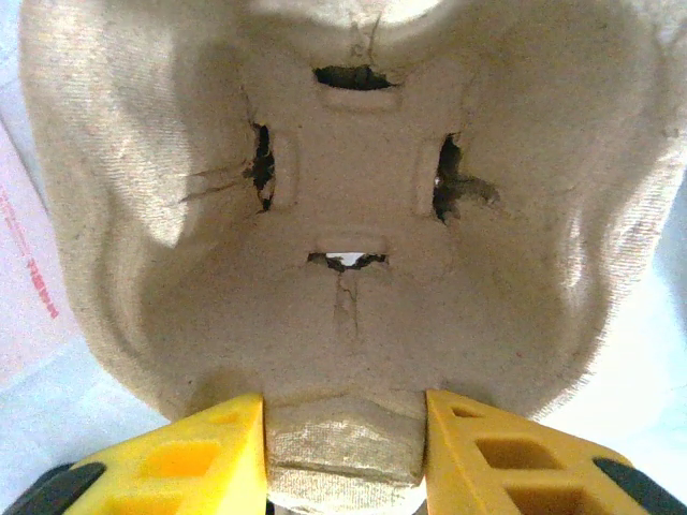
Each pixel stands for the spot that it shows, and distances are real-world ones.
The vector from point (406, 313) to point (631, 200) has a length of 52 mm.
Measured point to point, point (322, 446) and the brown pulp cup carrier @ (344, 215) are 57 mm apart.
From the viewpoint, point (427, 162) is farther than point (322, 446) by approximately 26 mm.
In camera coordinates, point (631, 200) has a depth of 68 mm.
